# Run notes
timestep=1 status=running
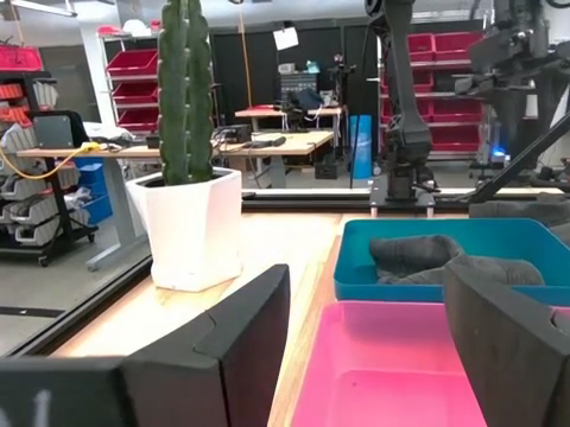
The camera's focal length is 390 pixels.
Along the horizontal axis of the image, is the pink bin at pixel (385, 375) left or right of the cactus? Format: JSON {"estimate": "right"}
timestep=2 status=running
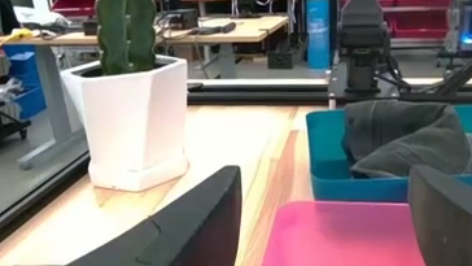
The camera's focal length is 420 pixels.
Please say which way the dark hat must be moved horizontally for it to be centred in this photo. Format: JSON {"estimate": "left"}
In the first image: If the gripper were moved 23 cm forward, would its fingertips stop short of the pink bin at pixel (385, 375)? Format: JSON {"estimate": false}
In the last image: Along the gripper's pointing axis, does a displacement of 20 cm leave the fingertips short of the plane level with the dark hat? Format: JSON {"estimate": true}
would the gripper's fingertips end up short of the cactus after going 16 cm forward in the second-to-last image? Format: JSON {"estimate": true}
